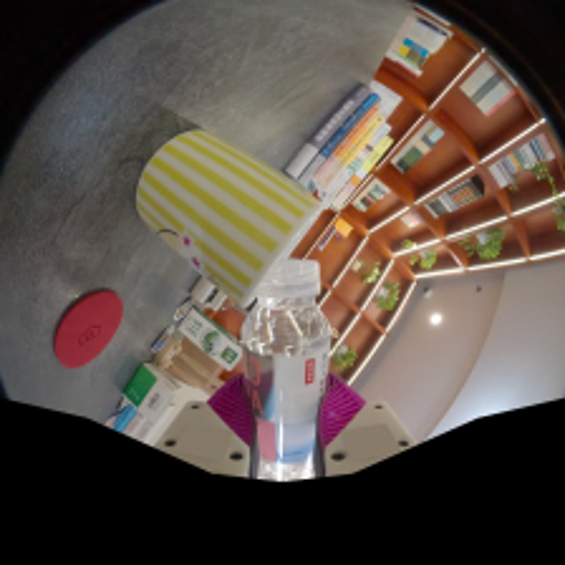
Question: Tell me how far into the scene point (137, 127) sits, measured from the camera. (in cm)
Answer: Point (137, 127) lies at roughly 6.7 cm from the camera.

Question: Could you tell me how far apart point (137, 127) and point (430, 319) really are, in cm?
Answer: The direct distance between point (137, 127) and point (430, 319) works out to 261.5 cm.

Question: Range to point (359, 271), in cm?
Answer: The range from the camera to point (359, 271) is 247.3 cm.

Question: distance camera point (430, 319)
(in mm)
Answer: The distance between the lens and point (430, 319) is 2009 mm.

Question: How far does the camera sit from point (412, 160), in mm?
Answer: Seen from the camera, point (412, 160) lies at a depth of 1271 mm.

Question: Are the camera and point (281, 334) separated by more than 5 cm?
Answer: yes

